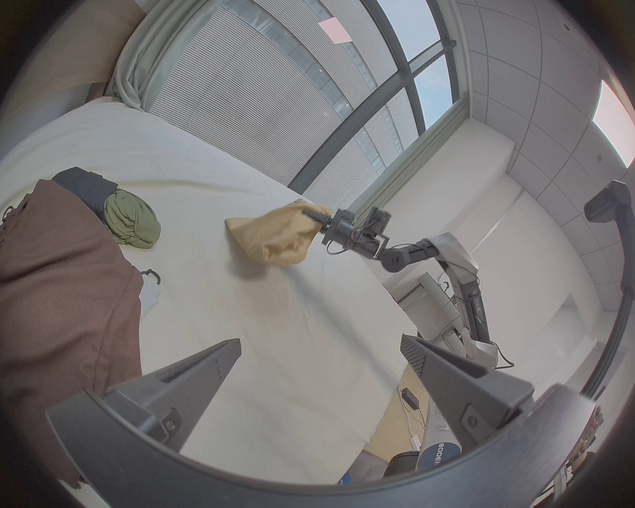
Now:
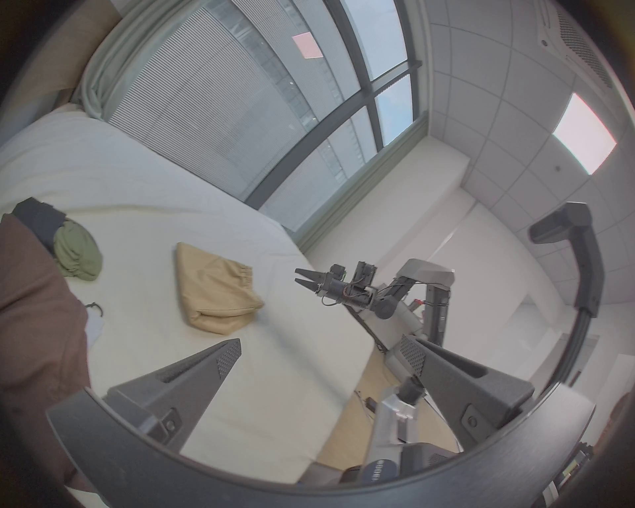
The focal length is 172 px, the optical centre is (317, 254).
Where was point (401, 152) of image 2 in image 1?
[443, 135]
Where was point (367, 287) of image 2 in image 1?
moved
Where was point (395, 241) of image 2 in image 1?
[439, 230]
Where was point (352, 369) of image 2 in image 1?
[399, 356]
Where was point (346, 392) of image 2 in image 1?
[396, 376]
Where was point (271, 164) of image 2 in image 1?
[312, 150]
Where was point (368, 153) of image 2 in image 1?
[408, 138]
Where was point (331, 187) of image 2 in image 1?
[372, 173]
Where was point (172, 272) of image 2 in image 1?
[229, 245]
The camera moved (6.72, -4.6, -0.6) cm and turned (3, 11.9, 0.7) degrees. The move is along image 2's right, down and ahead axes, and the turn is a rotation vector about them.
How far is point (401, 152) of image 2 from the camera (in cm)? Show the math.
Match in image 1: (443, 135)
Lens distortion: too large to triangulate
Depth by eye ≈ 201.1 cm
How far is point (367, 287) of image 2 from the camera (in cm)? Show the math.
Match in image 1: it moved, so can't triangulate
Depth by eye ≈ 43.2 cm
